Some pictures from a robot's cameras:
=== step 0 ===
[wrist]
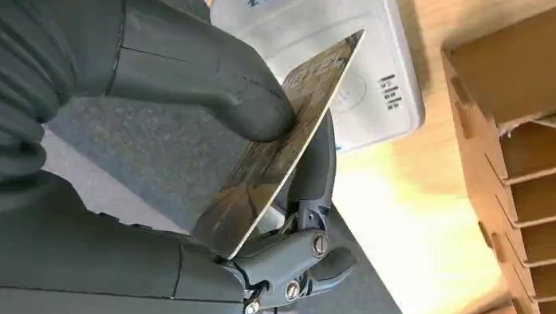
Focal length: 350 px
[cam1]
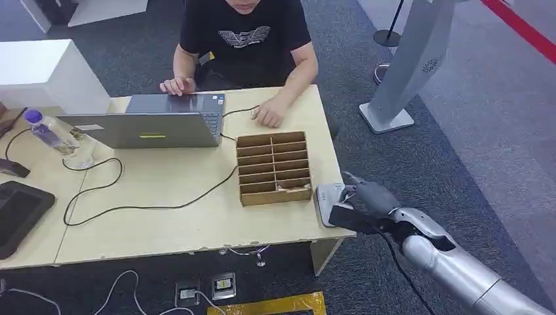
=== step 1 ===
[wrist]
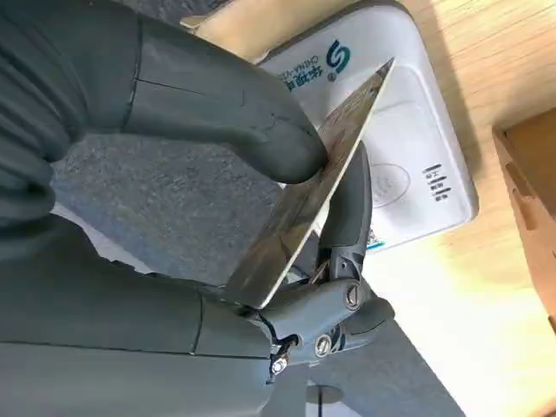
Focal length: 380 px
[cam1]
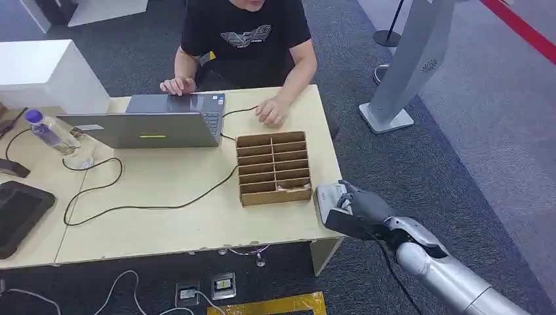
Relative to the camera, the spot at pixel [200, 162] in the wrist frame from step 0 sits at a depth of 138.3 centimeters.
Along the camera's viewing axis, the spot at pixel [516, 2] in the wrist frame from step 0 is 18.5 centimeters out.
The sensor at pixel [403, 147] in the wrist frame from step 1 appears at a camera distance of 16.8 centimeters.
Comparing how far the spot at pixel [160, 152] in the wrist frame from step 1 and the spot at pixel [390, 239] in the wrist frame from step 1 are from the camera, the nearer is the spot at pixel [390, 239] in the wrist frame from step 1.
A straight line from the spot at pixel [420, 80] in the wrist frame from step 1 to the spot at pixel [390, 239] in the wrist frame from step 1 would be 9.1 centimeters long.
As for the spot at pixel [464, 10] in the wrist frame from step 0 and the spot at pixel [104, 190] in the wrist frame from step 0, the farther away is the spot at pixel [104, 190] in the wrist frame from step 0.
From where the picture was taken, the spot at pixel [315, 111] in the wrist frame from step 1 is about 16.3 centimeters away.
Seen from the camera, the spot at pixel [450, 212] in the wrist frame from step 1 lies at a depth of 18.8 centimeters.
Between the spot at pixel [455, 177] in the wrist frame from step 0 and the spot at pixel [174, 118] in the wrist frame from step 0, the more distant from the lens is the spot at pixel [174, 118] in the wrist frame from step 0.
